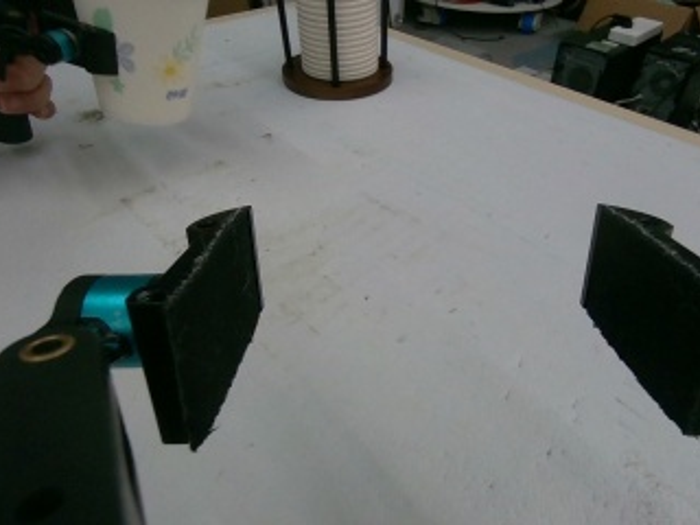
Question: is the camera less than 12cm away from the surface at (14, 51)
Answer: nope

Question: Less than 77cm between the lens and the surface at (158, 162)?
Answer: yep

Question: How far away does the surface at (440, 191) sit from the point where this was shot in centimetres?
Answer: 31.9cm

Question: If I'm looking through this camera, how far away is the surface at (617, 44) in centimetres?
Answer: 136.2cm

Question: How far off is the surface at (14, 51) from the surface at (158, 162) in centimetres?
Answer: 10.9cm

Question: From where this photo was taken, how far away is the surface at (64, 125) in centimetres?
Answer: 40.5cm

